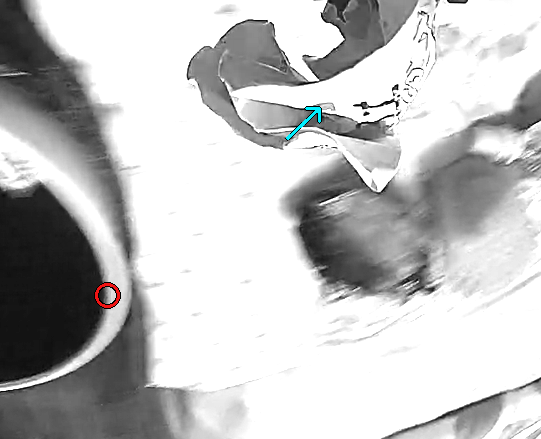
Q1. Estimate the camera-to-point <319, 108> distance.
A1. approx. 10 cm

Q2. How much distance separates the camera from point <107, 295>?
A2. approx. 21 cm

